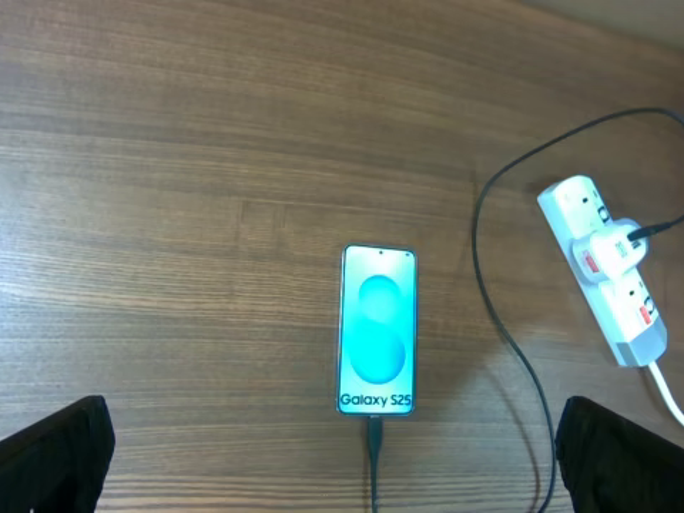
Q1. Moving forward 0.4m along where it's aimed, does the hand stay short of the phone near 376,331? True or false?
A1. false

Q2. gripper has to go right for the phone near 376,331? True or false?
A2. true

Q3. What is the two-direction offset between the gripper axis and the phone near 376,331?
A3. 0.033m right, then 0.166m down

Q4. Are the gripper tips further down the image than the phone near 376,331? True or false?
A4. true

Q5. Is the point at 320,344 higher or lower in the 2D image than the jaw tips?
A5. higher

